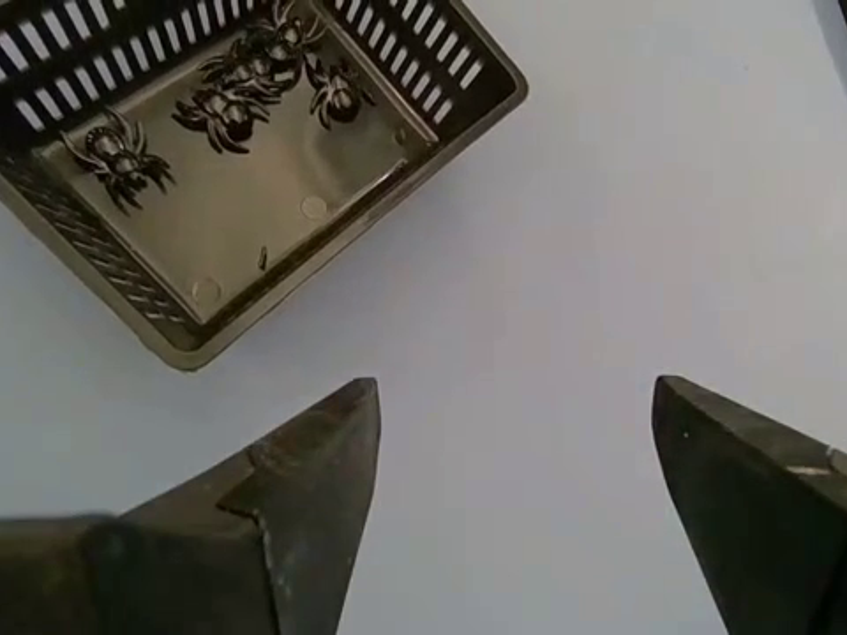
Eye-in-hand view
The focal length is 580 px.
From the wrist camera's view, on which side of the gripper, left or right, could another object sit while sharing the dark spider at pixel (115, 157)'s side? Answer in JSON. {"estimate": "left"}
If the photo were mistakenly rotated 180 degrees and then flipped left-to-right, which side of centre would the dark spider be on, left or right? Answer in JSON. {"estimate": "left"}
